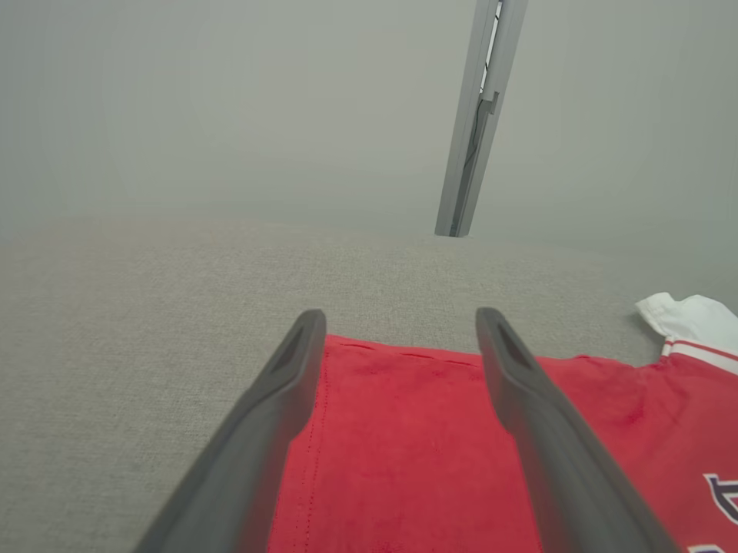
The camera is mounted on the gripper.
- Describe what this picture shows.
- Two grey gripper fingers reach over a red piece of fabric with white trim lying on a grey surface, with a metal post standing behind it.
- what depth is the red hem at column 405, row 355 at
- 23.5 cm.
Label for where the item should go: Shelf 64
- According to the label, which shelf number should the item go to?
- The item should go to shelf 64.
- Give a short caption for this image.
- Gripper above red fabric
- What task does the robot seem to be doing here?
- Handling or folding a garment
